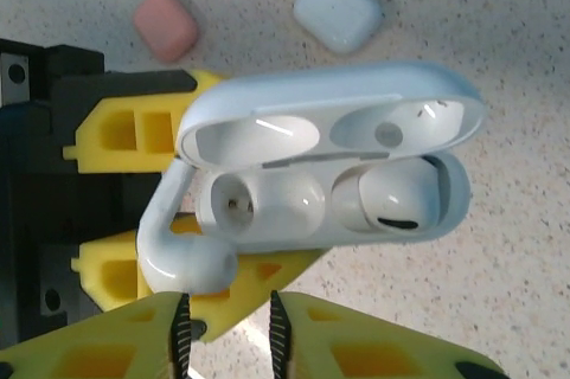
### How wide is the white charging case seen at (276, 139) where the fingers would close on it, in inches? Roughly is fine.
2in

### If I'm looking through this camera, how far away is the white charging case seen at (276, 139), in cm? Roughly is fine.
10cm

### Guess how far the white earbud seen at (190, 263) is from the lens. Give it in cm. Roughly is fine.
11cm

